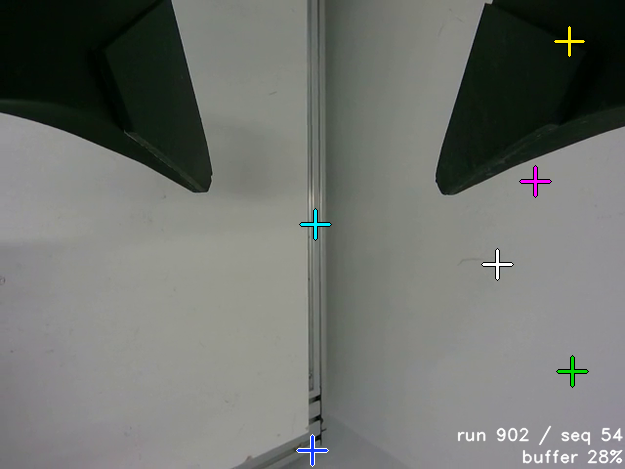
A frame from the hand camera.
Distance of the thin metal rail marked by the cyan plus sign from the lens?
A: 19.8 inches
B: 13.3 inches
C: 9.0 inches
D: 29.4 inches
A

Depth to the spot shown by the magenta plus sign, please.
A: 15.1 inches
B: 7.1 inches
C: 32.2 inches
A

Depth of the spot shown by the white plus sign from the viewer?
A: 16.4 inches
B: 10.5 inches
A

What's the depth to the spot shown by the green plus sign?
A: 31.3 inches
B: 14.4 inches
B

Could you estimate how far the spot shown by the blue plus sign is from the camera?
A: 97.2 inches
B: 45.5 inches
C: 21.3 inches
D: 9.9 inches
C

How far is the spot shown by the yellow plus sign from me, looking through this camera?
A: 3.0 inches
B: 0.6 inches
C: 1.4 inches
A

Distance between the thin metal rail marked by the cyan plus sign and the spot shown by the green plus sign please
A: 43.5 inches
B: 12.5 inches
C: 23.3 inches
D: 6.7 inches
B

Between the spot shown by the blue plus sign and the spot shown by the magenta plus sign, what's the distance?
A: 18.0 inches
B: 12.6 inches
A

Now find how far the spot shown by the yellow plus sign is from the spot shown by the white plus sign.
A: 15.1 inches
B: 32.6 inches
A

